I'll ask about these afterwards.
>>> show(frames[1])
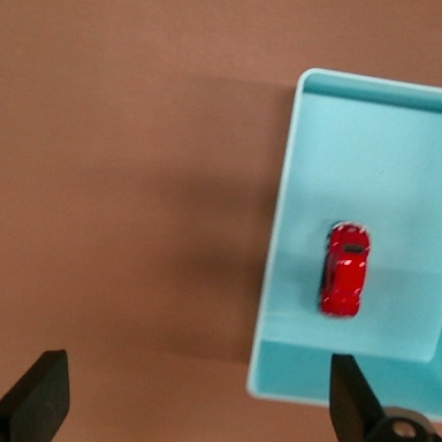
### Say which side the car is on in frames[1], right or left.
right

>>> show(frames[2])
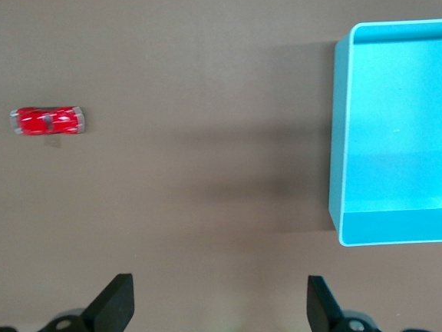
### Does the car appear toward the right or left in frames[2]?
left

